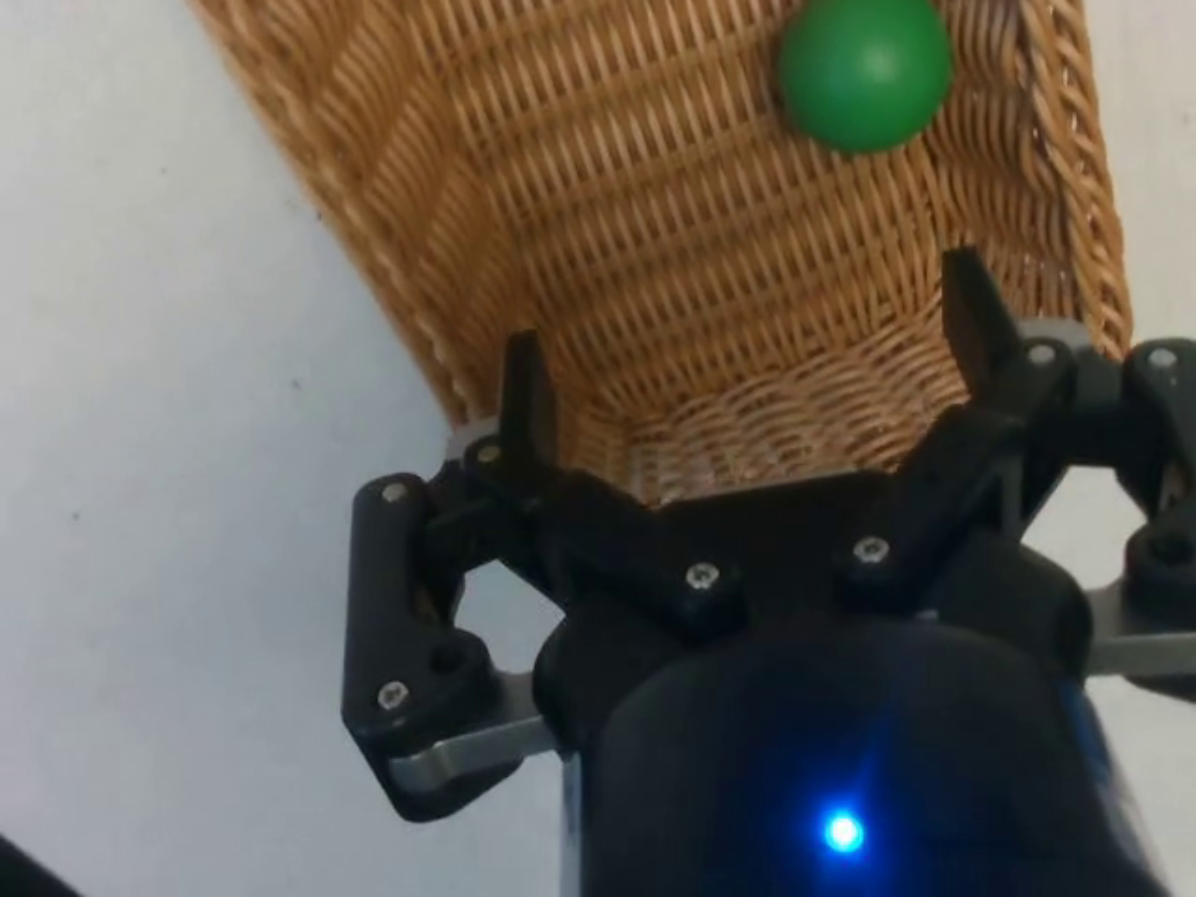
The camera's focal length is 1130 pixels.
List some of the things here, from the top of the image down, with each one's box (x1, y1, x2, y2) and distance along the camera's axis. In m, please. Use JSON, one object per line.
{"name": "brown wicker basket", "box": [192, 0, 1131, 501], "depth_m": 0.371}
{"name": "green ball", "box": [777, 0, 951, 153], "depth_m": 0.300}

